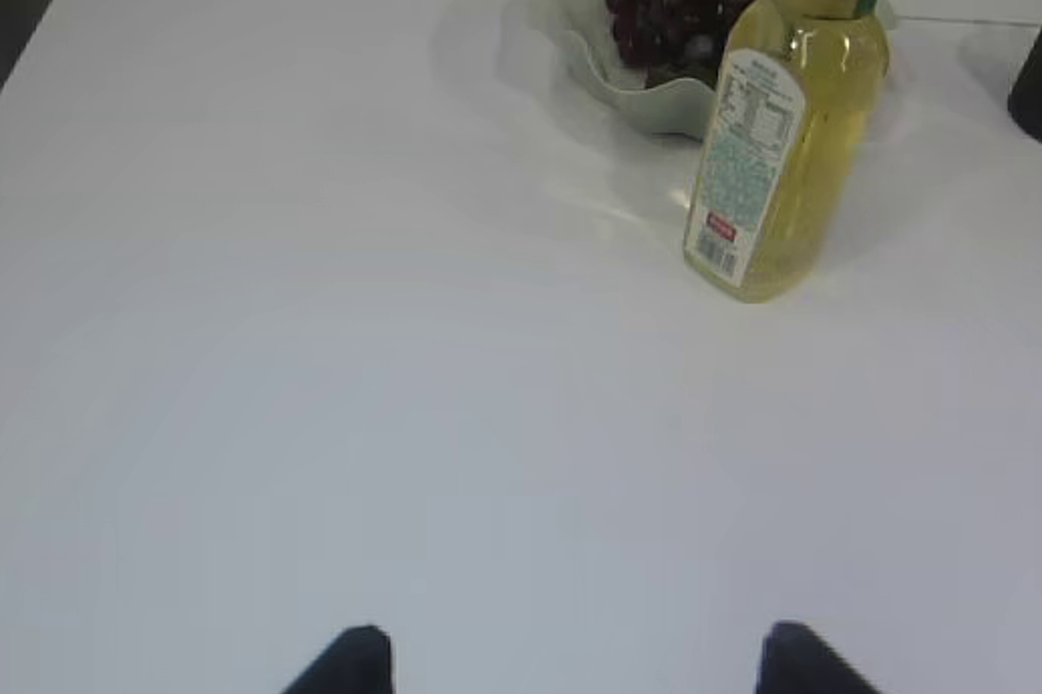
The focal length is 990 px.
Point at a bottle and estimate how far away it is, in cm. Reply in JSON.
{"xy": [807, 53], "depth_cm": 38.1}
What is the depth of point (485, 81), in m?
0.572
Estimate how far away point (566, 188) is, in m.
0.520
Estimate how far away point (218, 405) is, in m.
0.416
